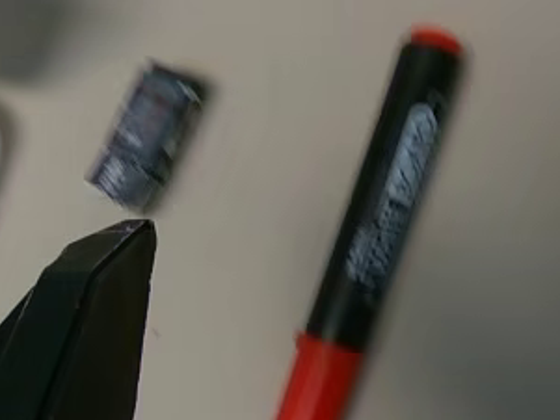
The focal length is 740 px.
Looking at this photo, would you say the spot at pixel <15, 231> is nearer to the camera than the spot at pixel <551, 361>? Write 1 for yes and 0 for no. -> 0
At what distance from the camera does the marker at <367, 244> appear (mm)? Roughly is fine. -> 202 millimeters
What's the straight distance from the marker at <367, 244> over to the spot at pixel <551, 361> (mm)? Roughly is fine. -> 60 millimeters
At what distance from the camera does the spot at pixel <432, 153> appear (mm)? Roughly is fine. -> 211 millimeters
Checking: how far is the spot at pixel <123, 129> from my camera right now (mm)? Roughly is fine. -> 217 millimeters
distance camera the spot at pixel <300, 181>
[mm] Roughly is fine. -> 217 millimeters
Guess how far the spot at pixel <166, 43> is from the lens. [mm] Roughly is fine. -> 232 millimeters
How far does the spot at pixel <226, 409> lie from the point of view of this shot (mm)? Roughly is fine. -> 209 millimeters
